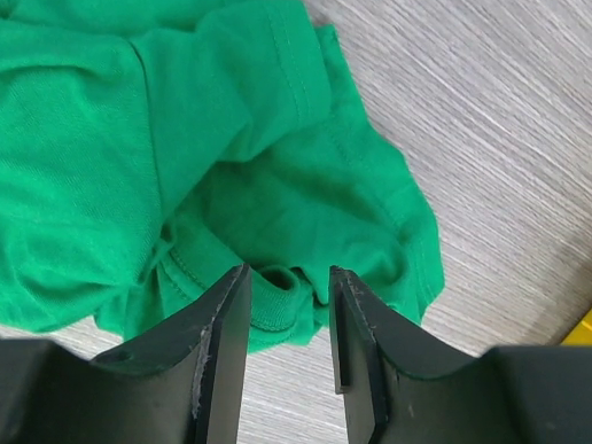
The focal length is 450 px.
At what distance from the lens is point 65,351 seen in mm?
39

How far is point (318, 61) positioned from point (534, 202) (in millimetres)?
161

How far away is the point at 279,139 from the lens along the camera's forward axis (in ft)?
0.65

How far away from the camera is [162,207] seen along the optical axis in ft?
0.48

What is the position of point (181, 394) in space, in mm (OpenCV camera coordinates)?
(-16, 24, 61)

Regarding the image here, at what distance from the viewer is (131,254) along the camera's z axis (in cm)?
14.2

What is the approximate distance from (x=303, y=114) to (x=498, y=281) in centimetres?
17.1

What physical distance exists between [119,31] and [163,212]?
6.1 cm

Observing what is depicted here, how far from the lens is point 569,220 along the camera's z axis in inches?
10.63

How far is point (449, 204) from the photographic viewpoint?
247mm

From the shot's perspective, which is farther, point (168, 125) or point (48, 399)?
point (168, 125)

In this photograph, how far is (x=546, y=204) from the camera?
26.2cm

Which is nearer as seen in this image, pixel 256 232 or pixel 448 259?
pixel 256 232

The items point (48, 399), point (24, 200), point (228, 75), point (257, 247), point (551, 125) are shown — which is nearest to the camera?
point (48, 399)

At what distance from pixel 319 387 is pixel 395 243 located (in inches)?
4.19

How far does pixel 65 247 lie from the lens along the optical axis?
14.1cm

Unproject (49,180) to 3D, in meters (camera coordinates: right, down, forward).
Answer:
(-0.071, -0.012, 0.130)

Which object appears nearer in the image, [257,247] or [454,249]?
[257,247]

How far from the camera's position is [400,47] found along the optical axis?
0.21 meters

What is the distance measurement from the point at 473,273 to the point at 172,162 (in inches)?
7.74

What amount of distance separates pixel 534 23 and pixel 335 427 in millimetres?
257

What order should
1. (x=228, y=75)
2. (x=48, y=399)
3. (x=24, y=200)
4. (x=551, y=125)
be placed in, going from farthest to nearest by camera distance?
(x=551, y=125), (x=228, y=75), (x=24, y=200), (x=48, y=399)

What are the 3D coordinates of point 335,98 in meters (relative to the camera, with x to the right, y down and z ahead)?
(0.018, -0.056, 0.204)
